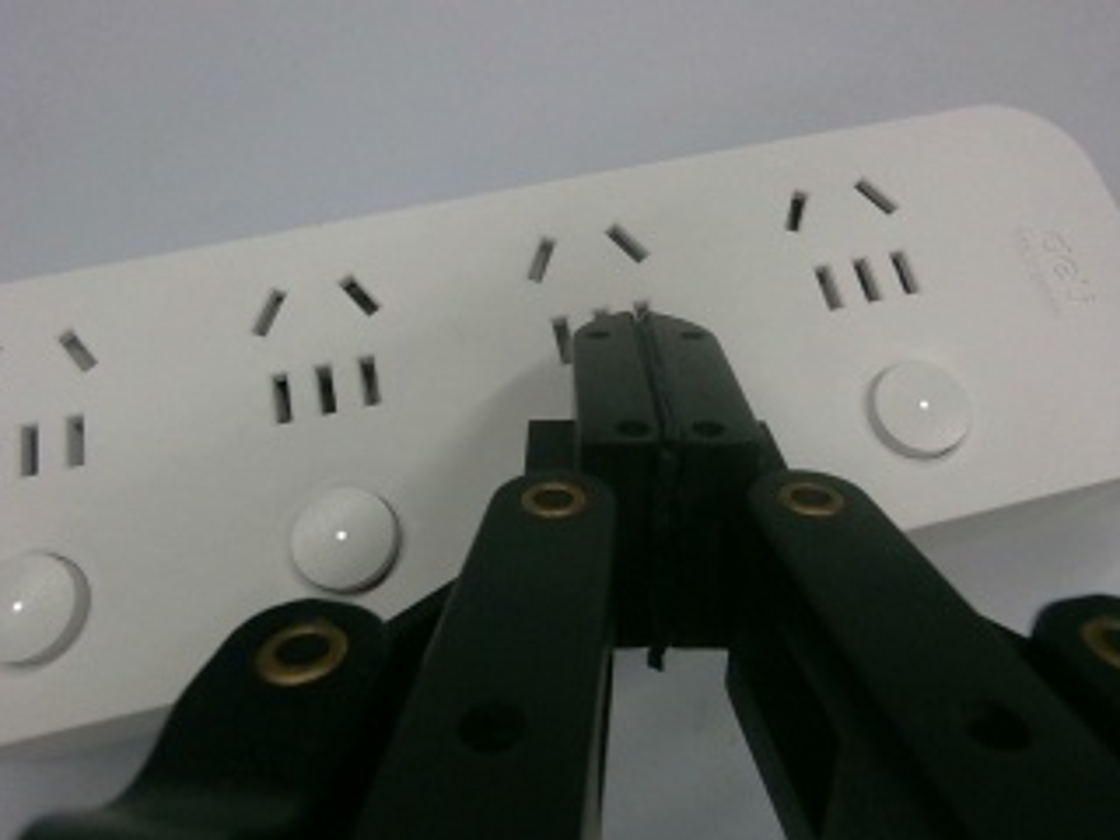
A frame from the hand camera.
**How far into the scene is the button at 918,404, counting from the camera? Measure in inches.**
4.4 inches

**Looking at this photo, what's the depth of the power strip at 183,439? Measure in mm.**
109 millimetres

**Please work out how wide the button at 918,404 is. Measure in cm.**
1.5 centimetres

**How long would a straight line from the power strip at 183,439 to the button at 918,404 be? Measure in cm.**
10.7 centimetres

